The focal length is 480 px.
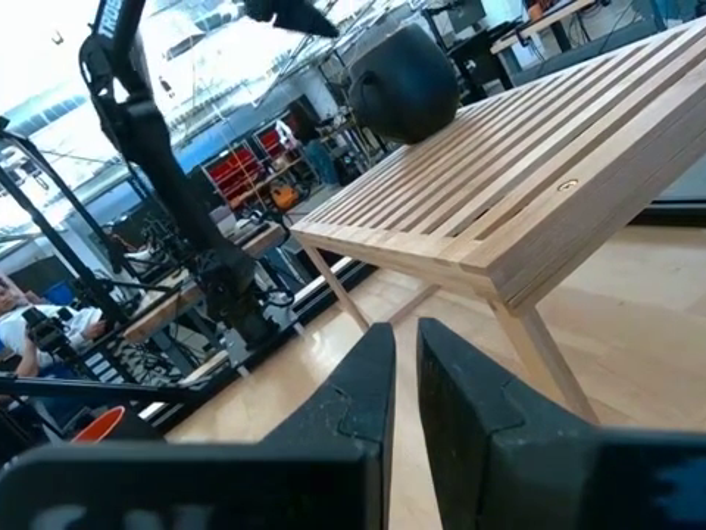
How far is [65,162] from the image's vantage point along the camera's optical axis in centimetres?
384.9

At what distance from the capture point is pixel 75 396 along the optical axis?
69.4cm

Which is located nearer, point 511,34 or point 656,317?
point 656,317

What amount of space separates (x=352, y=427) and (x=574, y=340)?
0.36 meters

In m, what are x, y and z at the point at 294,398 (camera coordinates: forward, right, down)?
(0.572, -0.069, 0.159)

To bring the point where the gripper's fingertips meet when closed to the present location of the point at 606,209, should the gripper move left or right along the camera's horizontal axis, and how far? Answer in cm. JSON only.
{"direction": "right", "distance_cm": 9.4}

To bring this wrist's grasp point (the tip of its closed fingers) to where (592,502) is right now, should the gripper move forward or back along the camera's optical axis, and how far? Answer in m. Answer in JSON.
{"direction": "back", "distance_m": 0.068}

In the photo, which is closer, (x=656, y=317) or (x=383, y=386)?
(x=383, y=386)

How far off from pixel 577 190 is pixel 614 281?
0.26 meters

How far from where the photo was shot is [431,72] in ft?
1.62

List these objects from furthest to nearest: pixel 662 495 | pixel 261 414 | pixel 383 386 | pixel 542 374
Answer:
pixel 261 414 > pixel 542 374 > pixel 383 386 > pixel 662 495

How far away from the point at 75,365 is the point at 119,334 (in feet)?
0.70

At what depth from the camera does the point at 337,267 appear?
3.002ft

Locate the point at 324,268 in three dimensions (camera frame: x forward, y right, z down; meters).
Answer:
(0.554, -0.033, 0.004)

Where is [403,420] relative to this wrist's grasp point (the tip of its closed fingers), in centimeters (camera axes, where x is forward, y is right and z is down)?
(30.5, 3.2, 11.6)

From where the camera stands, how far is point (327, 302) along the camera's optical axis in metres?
0.78

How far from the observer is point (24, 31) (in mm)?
3699

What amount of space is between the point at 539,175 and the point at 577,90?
5.16 inches

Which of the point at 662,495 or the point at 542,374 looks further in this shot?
the point at 542,374

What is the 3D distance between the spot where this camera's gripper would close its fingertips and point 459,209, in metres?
0.17

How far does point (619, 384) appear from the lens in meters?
0.31

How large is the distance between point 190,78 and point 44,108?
1226 millimetres

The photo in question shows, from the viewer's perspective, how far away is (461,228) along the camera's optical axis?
0.23m

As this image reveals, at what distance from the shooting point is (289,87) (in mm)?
4706

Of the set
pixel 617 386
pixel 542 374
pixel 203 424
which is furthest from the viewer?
pixel 203 424

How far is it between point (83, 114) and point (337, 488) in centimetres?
465.8

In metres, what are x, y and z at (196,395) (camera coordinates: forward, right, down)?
(0.733, -0.240, 0.199)
